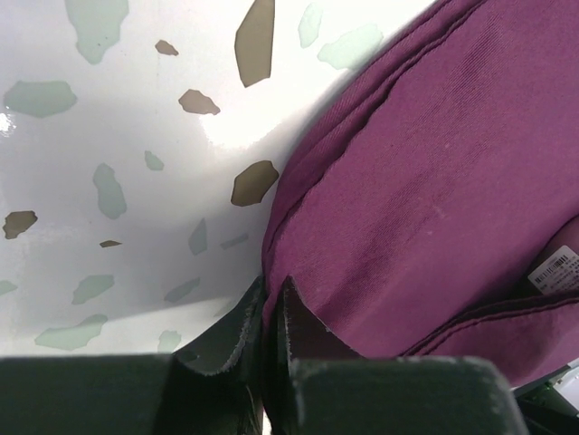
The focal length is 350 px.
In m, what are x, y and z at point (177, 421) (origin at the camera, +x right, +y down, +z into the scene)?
(-0.011, 0.019, 0.034)

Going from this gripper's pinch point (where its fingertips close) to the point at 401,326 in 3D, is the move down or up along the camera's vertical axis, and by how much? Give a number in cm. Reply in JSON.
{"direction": "down", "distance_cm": 4.5}

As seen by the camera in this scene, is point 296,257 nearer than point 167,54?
No

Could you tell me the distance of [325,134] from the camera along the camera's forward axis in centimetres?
11.9

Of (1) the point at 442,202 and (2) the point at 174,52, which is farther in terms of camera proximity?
(1) the point at 442,202

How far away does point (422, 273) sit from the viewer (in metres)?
0.20

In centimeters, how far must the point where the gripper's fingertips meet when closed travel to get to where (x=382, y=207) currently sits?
5.4

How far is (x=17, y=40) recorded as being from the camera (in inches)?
2.87

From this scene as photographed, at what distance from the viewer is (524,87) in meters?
0.15

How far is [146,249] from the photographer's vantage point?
0.12 meters

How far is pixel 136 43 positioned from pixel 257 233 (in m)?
0.07

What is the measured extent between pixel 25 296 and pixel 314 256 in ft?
0.33

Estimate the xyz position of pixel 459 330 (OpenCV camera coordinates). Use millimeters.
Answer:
(123, 82, 263)

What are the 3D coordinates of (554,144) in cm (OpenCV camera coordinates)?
(13.8, -4.0, 18.6)

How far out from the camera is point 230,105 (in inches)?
3.96

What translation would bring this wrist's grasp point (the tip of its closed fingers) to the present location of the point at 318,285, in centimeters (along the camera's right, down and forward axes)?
(1.9, 0.5, 1.1)

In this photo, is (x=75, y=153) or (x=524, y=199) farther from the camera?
(x=524, y=199)

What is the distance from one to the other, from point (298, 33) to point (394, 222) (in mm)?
93

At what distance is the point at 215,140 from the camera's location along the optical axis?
0.344 feet

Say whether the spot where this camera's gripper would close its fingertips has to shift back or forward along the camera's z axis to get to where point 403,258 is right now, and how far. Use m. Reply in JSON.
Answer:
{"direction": "forward", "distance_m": 0.029}

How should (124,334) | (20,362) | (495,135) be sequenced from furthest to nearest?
(495,135) → (124,334) → (20,362)

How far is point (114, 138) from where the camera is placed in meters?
0.09

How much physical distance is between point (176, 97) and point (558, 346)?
29.8 centimetres

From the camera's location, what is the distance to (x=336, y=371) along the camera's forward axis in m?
0.03

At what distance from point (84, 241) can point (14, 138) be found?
0.113 feet

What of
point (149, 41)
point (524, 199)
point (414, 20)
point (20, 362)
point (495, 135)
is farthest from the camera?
point (524, 199)

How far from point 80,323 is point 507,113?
0.623ft
